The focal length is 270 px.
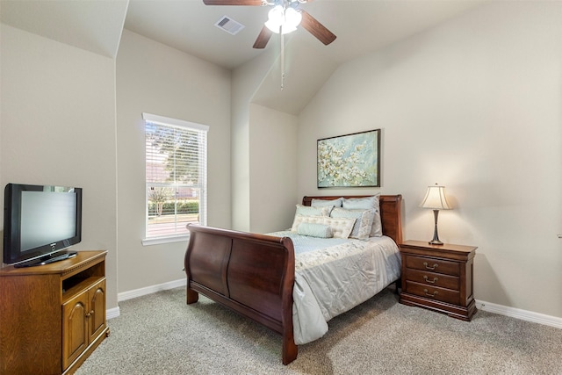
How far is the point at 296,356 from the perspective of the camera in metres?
2.01

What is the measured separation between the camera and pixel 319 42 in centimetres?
364

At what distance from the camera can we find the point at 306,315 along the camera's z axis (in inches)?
77.5

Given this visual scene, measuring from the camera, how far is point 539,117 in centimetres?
258

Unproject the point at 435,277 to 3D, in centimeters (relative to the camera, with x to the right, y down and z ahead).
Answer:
(162, 94, 280)

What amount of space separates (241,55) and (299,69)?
873 millimetres

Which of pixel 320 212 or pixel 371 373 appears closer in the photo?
pixel 371 373

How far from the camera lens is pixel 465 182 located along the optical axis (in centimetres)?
298

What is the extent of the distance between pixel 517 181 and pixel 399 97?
1.62 m

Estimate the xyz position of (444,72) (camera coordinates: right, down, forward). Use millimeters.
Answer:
(1928, -1354, 3156)

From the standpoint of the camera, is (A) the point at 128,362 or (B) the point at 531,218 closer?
(A) the point at 128,362

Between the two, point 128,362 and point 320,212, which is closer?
point 128,362

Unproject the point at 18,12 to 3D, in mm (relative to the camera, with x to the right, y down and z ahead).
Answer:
(-2050, -1362, 2090)

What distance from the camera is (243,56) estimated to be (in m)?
3.95

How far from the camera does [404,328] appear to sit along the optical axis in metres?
2.47

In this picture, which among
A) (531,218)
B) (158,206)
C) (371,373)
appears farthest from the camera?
(158,206)

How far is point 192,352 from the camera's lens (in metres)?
2.10

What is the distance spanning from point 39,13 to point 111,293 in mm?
2517

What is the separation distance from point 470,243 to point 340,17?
294cm

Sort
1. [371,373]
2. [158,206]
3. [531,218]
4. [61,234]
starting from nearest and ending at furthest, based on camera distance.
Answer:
[371,373] < [61,234] < [531,218] < [158,206]

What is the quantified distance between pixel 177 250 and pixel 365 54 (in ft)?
12.5

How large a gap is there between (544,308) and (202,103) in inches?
182

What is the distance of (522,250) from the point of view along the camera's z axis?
2656 mm
